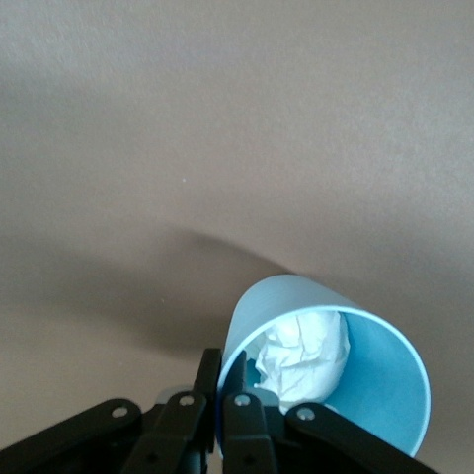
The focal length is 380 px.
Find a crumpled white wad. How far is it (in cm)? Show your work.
Location: (303, 356)
Opposite edges: (258, 371), (349, 345)
Span in the image = √((349 - 258)² + (371 - 345)²) = 95 px
Real span ≈ 4.8 cm
Distance = focal length · real span / span in the image = 380 · 4.8 / 95 = 19.2 cm
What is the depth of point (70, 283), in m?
0.205
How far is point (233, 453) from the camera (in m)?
0.090
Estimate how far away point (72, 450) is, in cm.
9.6
